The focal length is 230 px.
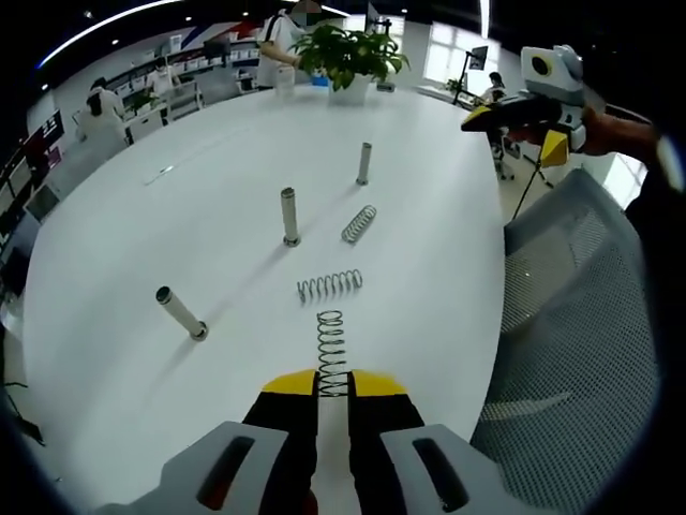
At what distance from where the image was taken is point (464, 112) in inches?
42.41

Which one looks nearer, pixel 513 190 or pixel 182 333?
pixel 182 333

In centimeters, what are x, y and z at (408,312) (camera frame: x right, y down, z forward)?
(5.8, 3.7, 17.7)

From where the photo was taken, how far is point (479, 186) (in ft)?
1.107

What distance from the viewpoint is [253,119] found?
0.504 meters

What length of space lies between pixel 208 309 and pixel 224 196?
16.5 cm

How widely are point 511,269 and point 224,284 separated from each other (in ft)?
1.144

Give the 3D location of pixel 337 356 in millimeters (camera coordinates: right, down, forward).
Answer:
(0, 63, 152)

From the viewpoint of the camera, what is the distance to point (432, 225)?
9.77 inches

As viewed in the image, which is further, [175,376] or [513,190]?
[513,190]

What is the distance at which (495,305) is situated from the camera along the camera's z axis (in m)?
0.184

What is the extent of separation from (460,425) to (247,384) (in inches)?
6.18

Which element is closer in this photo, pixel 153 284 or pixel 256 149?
pixel 153 284

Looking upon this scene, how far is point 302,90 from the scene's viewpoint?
89.2 cm

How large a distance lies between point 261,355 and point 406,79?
5.742 m

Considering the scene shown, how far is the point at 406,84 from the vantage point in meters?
3.700

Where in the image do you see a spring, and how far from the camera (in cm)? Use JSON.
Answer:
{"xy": [331, 350], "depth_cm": 15.5}

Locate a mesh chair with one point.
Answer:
[569,322]

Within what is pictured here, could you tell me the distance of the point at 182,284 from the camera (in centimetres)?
17.7
